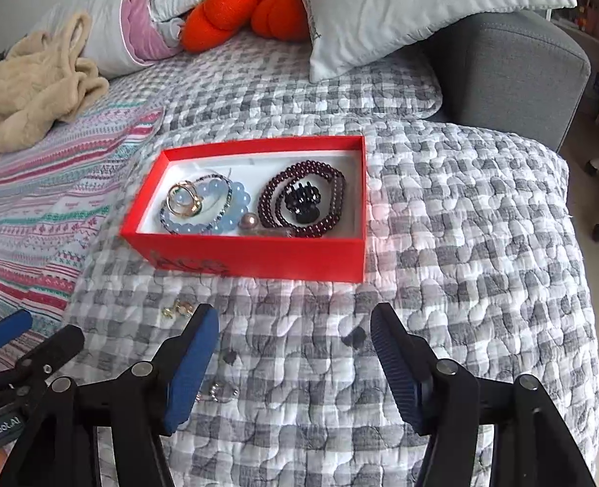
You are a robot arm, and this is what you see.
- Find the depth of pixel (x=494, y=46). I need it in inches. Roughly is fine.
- 9 in
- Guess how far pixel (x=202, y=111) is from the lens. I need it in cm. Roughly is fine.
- 41 cm
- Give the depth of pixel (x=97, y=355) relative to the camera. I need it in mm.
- 201 mm
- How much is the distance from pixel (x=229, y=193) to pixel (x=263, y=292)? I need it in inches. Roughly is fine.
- 3 in
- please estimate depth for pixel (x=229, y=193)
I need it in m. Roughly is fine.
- 0.21 m
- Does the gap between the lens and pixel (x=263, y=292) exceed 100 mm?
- yes
